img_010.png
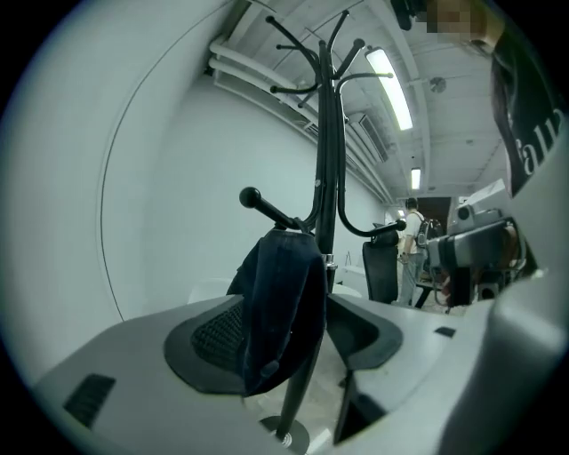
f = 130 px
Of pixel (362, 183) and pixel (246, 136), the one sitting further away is pixel (362, 183).
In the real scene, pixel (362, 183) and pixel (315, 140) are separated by 195 cm, point to point.
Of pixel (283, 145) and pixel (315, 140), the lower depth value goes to pixel (283, 145).
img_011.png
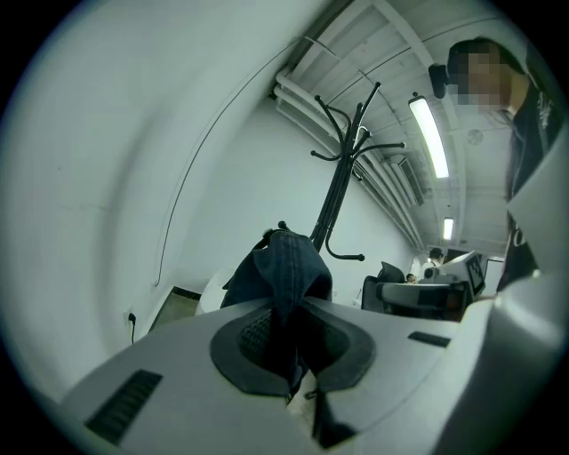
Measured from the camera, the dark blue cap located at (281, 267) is 10 cm away.
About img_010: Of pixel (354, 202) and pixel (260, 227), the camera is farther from pixel (354, 202).
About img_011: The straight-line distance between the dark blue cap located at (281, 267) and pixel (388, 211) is 349 cm.
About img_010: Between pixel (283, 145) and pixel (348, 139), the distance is 109 cm.
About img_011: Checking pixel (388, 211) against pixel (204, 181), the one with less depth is pixel (204, 181).
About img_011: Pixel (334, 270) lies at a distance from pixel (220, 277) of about 173 cm.
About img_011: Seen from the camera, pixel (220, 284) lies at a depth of 104 cm.
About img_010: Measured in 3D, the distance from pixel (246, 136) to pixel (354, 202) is 254 cm.
